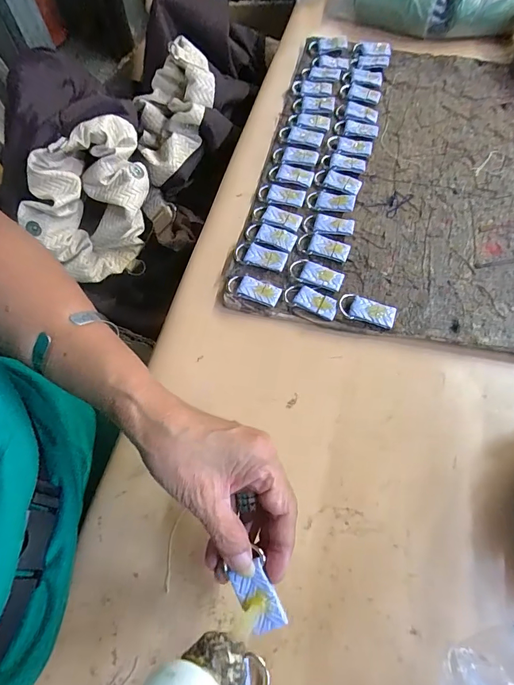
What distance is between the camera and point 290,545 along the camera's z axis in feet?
0.700

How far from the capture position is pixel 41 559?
235mm

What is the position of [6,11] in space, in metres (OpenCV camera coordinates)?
(-0.859, -1.132, 1.329)

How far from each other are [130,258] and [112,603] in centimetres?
39.9

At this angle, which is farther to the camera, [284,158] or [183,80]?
[183,80]

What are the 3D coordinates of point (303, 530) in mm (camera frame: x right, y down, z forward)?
(33, 131, 270)

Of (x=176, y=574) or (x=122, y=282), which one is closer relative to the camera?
(x=176, y=574)

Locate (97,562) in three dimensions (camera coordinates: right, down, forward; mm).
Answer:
(-109, 150, 264)

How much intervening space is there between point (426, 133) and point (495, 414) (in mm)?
330

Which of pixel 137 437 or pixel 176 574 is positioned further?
pixel 176 574

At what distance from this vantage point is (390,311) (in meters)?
0.330

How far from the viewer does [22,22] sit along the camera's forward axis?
1.344 metres

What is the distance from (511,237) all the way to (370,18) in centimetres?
42.2

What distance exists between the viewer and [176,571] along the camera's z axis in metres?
0.262

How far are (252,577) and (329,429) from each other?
122mm

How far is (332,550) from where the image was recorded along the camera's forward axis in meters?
0.266

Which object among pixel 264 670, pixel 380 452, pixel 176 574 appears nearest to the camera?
pixel 264 670

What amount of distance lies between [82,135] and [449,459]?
47.6 centimetres

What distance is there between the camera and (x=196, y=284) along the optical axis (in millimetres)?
354

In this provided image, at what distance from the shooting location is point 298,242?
37.2 centimetres

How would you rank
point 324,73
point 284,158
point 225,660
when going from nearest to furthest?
point 225,660 → point 284,158 → point 324,73

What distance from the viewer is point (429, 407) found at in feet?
1.000

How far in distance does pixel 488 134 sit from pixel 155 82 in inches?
16.74
